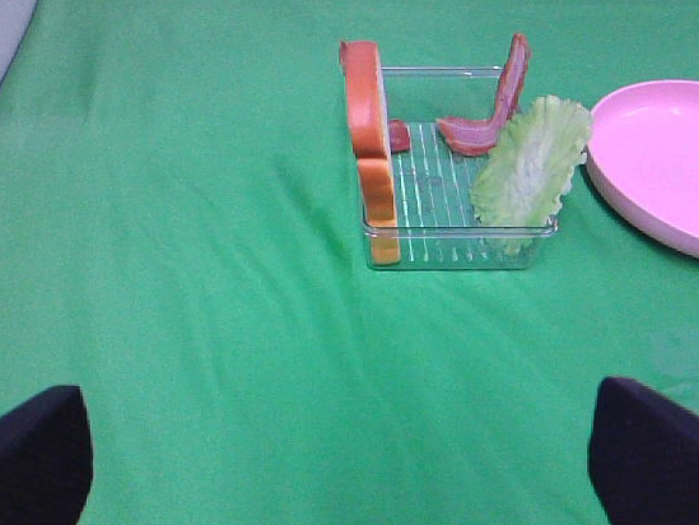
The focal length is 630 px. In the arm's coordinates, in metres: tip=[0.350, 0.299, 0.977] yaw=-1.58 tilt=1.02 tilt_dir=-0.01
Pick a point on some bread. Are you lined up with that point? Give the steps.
Bread: at (371, 149)
Going straight down, the gripper lands: below the image
Error right in the image ≈ 0.024 m
Error up in the image ≈ 0.233 m
Image right, in the arm's axes = (cos(yaw), sin(yaw)) = (cos(-1.58), sin(-1.58)) = (-0.009, -1.000)
Image up, in the arm's axes = (-sin(yaw), cos(yaw)) = (1.000, -0.009)
Move = error right × image right + error up × image up = 0.024 × (-0.009, -1.000) + 0.233 × (1.000, -0.009) = (0.233, -0.026) m
Goal = tip + move = (0.350, 0.299) + (0.233, -0.026) = (0.583, 0.273) m
Distance to move = √(0.233² + (-0.026)²) = 0.234 m
Lined up (within 0.02 m)? 0.234 ≥ 0.02, so no
